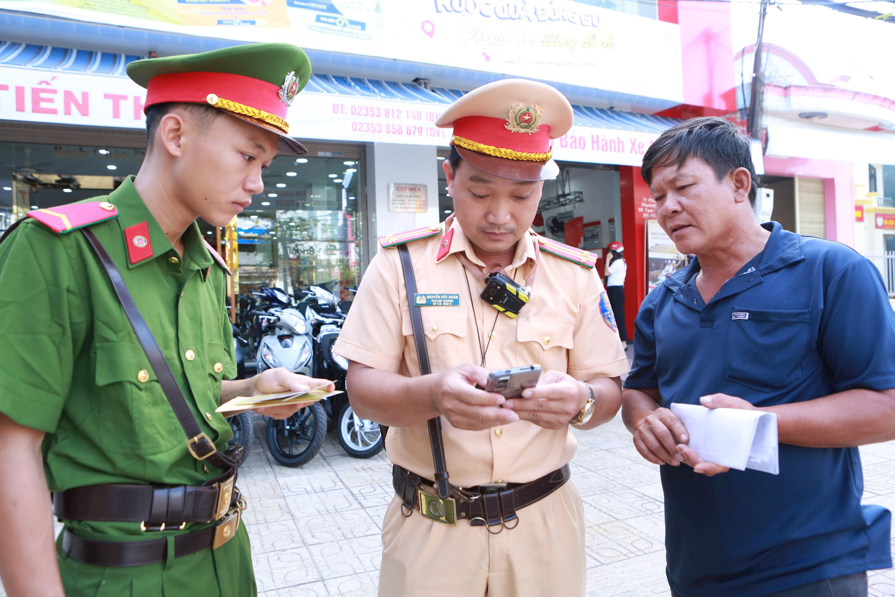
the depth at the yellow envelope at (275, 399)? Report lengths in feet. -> 3.9 feet.
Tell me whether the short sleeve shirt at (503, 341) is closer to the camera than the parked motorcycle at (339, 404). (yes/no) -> Yes.
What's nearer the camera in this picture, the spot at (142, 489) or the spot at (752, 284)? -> The spot at (142, 489).
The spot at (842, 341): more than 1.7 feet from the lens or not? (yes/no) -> Yes.
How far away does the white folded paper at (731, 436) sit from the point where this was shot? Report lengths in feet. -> 3.7 feet.
